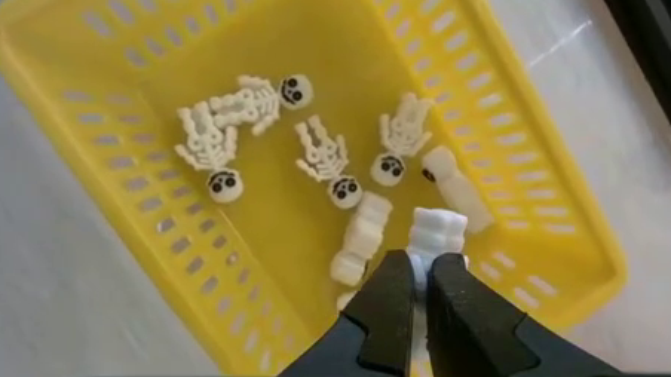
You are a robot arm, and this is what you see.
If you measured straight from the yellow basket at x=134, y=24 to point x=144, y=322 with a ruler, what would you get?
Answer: 10.3 centimetres
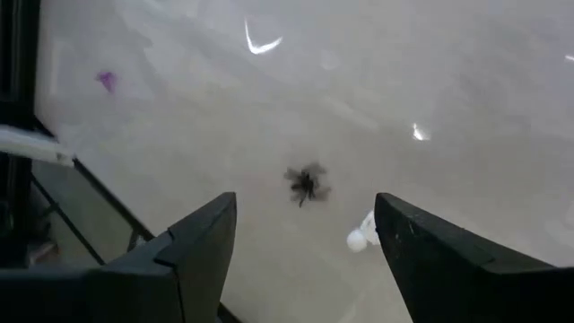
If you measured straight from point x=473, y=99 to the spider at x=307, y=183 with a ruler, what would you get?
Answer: 10.6 centimetres
